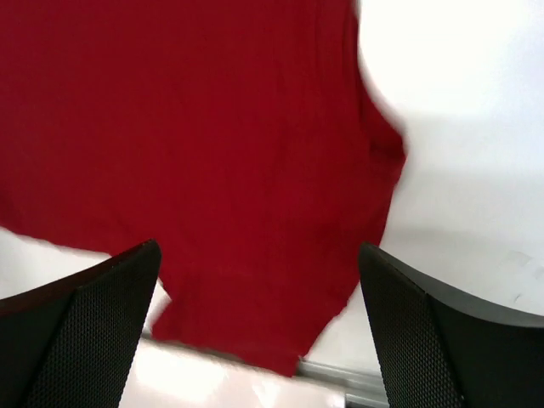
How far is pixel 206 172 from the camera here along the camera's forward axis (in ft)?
0.96

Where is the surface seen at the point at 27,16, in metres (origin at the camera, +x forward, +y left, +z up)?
(0.294, 0.218, 0.172)

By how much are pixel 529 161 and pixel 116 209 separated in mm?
359

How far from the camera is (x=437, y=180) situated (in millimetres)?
242

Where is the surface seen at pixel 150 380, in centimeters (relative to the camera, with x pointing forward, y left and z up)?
(45.3, 16.7, -23.5)

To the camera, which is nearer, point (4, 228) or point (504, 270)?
point (504, 270)

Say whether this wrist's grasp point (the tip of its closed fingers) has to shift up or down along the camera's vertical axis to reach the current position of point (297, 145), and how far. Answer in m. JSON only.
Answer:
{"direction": "up", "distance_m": 0.066}

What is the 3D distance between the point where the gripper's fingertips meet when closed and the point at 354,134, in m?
0.13

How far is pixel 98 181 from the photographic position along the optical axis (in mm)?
341

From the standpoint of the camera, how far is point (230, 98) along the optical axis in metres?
0.26

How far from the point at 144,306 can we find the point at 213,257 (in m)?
0.20

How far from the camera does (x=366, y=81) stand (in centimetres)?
23.2

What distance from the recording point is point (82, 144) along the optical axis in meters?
0.33

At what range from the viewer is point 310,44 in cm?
22.8

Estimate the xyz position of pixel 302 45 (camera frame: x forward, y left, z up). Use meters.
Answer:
(0.230, -0.021, 0.114)

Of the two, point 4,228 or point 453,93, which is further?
point 4,228

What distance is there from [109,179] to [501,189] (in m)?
0.34

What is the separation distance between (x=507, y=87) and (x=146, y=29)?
0.26 m

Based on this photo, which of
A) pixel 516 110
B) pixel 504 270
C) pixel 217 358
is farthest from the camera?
pixel 217 358

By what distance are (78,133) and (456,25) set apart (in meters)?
0.33

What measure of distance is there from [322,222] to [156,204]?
164 mm

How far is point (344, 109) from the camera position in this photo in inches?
9.33

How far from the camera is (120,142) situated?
0.31m

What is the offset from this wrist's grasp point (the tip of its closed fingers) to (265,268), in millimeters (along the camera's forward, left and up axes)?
(162, 0, -39)

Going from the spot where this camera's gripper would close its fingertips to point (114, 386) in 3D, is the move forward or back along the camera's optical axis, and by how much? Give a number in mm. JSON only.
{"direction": "back", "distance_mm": 43}

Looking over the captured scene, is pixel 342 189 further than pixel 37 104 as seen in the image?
No

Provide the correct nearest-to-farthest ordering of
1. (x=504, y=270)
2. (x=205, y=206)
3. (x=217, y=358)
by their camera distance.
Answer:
(x=504, y=270) < (x=205, y=206) < (x=217, y=358)
